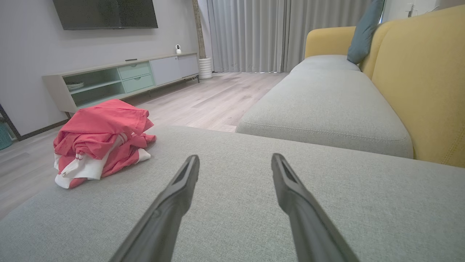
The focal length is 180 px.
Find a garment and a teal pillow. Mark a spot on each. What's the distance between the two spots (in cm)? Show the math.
Garment: pixel (100, 141), depth ≈ 35.1 cm
Teal pillow: pixel (360, 44), depth ≈ 141.9 cm
Difference in the image plane ≈ 154.3 cm
Depth difference = 141.9 − 35.1 = 106.8 cm
Total distance = √(difference in the image plane² + depth difference²) = √(154.3² + 106.8²) = 187.7 cm
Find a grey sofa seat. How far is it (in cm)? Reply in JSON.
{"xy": [391, 197], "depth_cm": 25.3}
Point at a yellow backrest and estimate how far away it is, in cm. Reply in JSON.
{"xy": [419, 72], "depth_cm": 56.9}
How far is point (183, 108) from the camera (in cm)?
197.8
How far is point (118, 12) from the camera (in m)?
2.08
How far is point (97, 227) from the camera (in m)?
0.27
